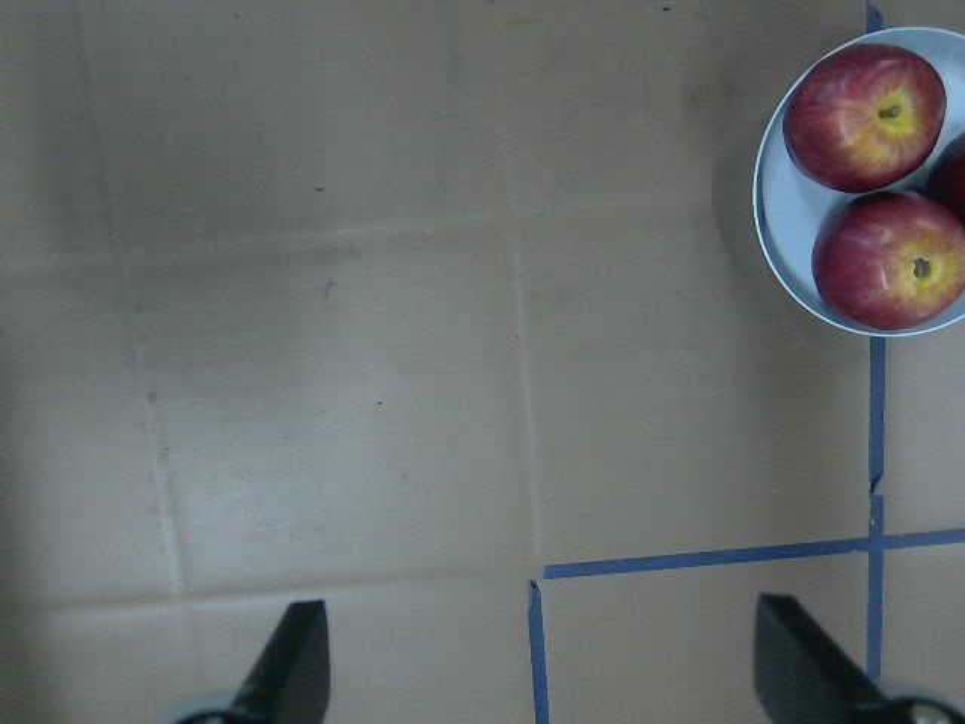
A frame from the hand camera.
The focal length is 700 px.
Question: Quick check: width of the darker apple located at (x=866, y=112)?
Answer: approximately 0.078 m

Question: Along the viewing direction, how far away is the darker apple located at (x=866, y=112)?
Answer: approximately 0.364 m

